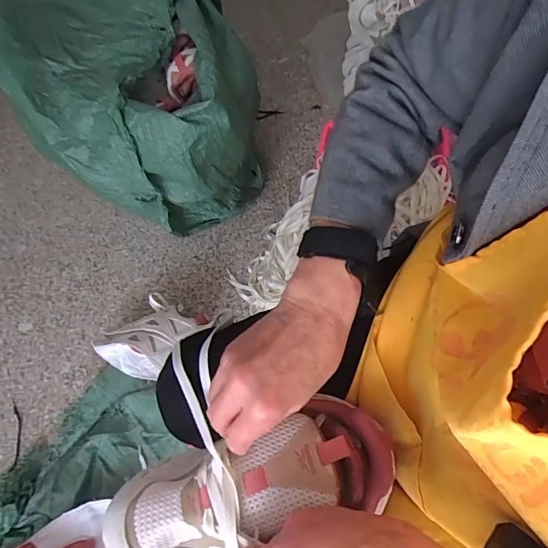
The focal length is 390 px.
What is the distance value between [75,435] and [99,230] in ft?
1.443

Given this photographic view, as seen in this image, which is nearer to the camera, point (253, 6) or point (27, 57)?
point (27, 57)

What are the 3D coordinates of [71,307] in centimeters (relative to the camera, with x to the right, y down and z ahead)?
(-43.9, 7.2, 87.4)

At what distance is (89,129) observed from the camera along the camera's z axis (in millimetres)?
640

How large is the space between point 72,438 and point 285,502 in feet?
1.982

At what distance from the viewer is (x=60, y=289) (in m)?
0.897

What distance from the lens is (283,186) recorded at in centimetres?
89.4

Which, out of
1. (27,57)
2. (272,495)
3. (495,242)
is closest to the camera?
(495,242)

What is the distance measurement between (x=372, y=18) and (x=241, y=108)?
0.302m

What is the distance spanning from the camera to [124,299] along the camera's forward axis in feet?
2.844

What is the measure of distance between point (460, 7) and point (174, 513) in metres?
0.405

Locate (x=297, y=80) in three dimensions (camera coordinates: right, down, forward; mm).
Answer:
(56, -462, 923)

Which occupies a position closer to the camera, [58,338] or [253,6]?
[58,338]

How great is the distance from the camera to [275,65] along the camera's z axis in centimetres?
94.0

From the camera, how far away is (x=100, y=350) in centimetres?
79.3

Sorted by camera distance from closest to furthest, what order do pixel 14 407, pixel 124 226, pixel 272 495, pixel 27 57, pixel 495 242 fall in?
pixel 495 242, pixel 272 495, pixel 27 57, pixel 14 407, pixel 124 226

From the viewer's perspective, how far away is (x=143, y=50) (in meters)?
0.634

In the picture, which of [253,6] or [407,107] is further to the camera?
[253,6]

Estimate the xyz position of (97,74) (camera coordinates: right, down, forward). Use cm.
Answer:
(-28.2, -32.0, 63.3)

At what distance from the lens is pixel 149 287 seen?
86.9 centimetres

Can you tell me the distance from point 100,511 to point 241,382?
57.8 cm

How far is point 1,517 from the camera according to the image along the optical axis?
26.06 inches

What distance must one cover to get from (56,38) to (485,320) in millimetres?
751
